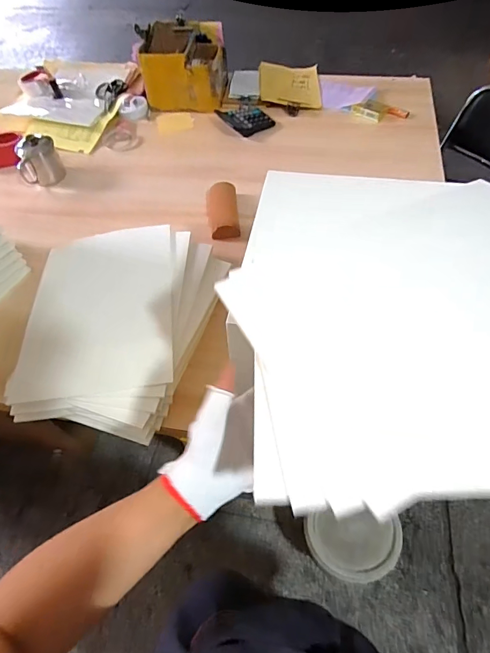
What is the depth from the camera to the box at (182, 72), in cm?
126.4
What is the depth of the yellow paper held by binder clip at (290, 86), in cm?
129.4
